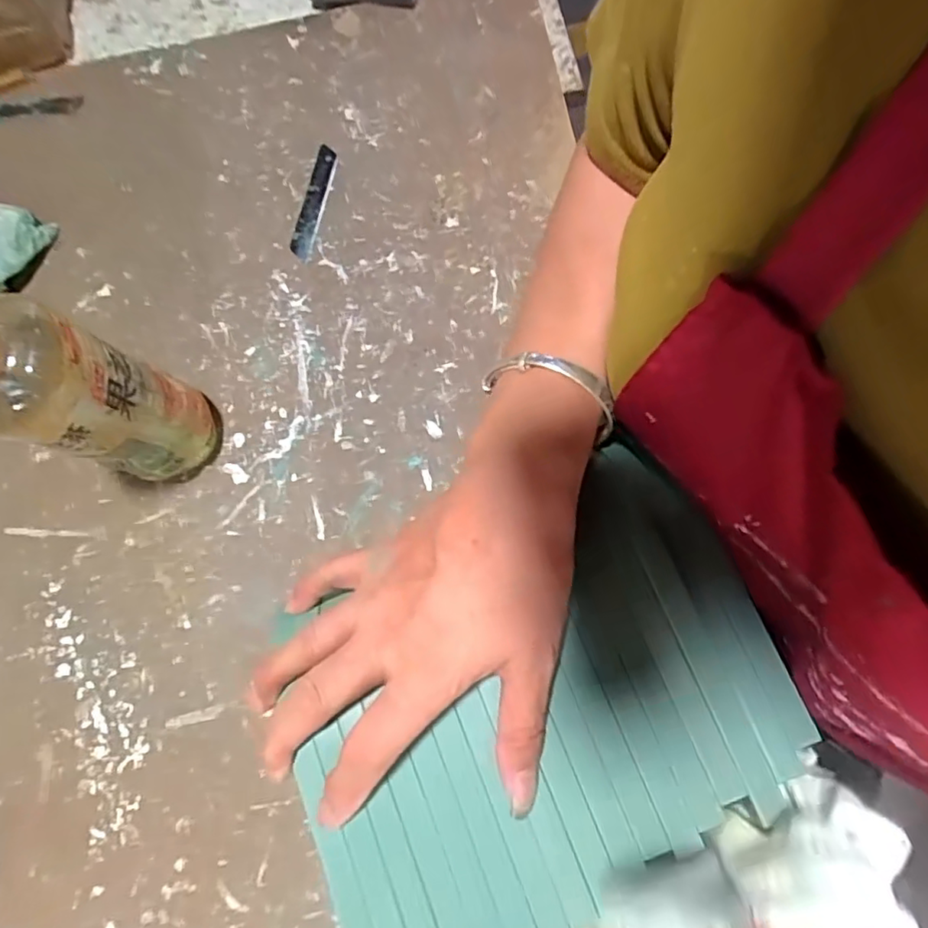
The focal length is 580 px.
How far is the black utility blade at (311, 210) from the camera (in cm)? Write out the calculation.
Endpoints: (329, 147), (298, 259)
Actual size ≈ 9.4 cm
Size in pixels = sqrt((329 - 298)^2 + (259 - 147)^2) = 116 px
Distance = focal length * actual size / size in pixels = 580 * 9.4 / 116 = 47.0 cm
